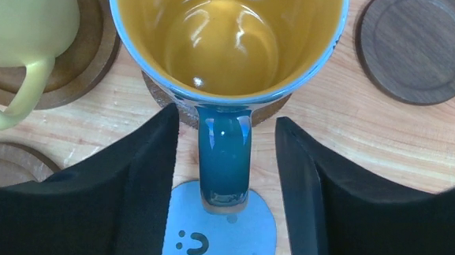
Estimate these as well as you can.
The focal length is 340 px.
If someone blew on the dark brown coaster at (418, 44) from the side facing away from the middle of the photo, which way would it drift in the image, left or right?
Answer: Left.
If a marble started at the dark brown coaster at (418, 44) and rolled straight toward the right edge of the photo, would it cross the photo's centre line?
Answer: No.
